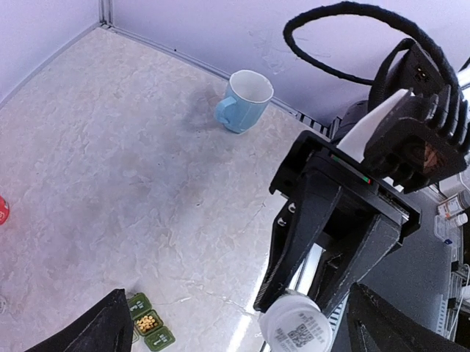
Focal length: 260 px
Prompt: Ranking the objects by how close they appear to the image's bottom edge, closest first, does the pale blue mug rank above the white pill bottle at (294,325)?
Response: no

Prompt: With y measured downward from the top of the image, whose center has the higher y number, the pale blue mug or the white pill bottle at (294,325)?
Response: the white pill bottle

